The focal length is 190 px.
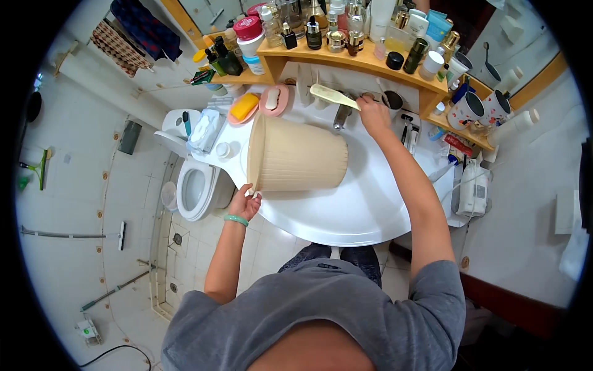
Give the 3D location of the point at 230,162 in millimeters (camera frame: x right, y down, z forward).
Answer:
(-284, -87, 683)

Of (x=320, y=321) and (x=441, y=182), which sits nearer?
(x=320, y=321)

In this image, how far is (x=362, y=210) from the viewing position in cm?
67.1

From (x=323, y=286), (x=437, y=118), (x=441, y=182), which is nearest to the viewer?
(x=323, y=286)

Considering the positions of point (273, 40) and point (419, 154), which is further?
point (419, 154)

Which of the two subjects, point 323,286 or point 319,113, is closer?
point 323,286

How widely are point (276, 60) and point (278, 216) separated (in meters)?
0.500

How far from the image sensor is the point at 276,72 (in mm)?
483

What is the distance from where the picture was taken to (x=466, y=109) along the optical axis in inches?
12.50

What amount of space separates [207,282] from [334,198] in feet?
1.720

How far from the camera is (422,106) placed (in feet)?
1.473

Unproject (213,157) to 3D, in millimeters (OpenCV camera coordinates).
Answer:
(-372, -111, 701)

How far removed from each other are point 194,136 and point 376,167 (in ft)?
2.439

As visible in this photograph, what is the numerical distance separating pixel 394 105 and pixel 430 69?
268 millimetres

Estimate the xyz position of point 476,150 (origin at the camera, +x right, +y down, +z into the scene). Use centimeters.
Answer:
(65.1, -13.1, 48.9)

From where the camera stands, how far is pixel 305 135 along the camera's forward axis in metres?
0.510

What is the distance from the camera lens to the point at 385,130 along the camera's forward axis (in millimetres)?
421

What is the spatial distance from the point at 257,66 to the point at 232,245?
0.490 meters

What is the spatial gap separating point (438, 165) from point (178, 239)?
2.247m

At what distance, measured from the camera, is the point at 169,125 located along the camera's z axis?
35.57 inches

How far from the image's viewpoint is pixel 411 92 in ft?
1.784

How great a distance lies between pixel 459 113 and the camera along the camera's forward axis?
35.3cm

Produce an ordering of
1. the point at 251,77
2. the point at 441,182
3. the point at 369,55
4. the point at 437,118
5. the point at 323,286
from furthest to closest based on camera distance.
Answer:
the point at 441,182 > the point at 251,77 > the point at 437,118 > the point at 369,55 > the point at 323,286
